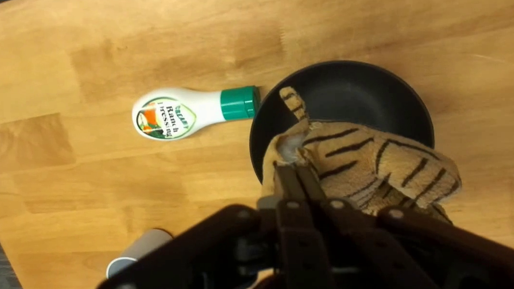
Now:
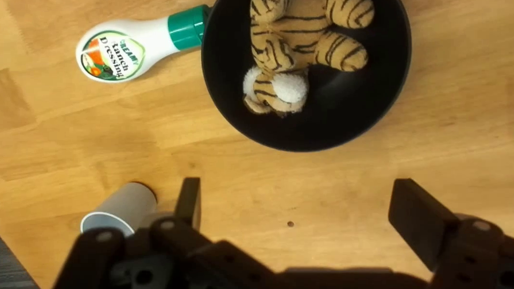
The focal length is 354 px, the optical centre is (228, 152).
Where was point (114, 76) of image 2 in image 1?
[163, 136]
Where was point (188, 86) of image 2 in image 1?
[226, 149]
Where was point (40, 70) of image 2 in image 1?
[90, 119]
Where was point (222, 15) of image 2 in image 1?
[273, 101]
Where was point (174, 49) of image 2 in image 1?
[222, 119]
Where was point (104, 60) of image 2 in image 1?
[157, 121]
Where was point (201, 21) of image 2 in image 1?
[251, 100]
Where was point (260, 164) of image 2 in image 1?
hidden
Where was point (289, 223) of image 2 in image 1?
hidden
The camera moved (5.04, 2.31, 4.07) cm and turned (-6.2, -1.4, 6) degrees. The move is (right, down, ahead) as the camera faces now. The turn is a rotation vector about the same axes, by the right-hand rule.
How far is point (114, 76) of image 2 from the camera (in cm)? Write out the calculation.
In image 1: (163, 136)
Lens distortion: small
Corrected for the turn = (163, 136) rotated by (6.2, 1.4, -6) degrees = (168, 104)
Disparity in x = 168 − 114 = 54 px
Pixels from centre = 168 − 228 = -60 px
Depth = (focal length × move right − pixels from centre × move ahead) ÷ disparity = (354 × 5.04 − (-60) × 4.07) ÷ 54 = (1784.16 − (-244.2)) ÷ 54 = 2028.36 ÷ 54 = 37.6 cm
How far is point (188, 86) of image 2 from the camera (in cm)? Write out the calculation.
In image 1: (226, 149)
Lens distortion: small
Corrected for the turn = (226, 149) rotated by (6.2, 1.4, -6) degrees = (232, 110)
Disparity in x = 232 − 188 = 44 px
Pixels from centre = 232 − 228 = 4 px
Depth = (focal length × move right − pixels from centre × move ahead) ÷ disparity = (354 × 5.04 − 4 × 4.07) ÷ 44 = (1784.16 − 16.28) ÷ 44 = 1767.88 ÷ 44 = 40.2 cm
